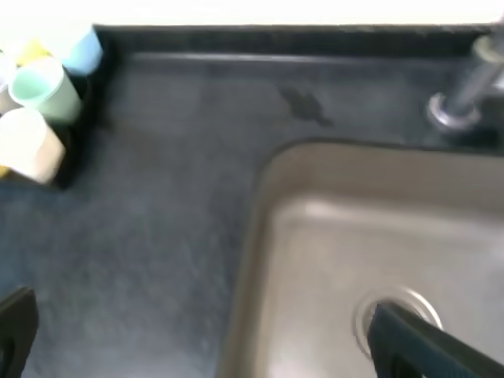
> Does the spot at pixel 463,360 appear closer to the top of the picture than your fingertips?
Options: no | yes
no
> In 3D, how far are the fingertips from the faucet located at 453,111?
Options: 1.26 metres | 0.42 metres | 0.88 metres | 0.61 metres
0.42 metres
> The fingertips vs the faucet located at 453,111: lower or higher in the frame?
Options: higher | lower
lower
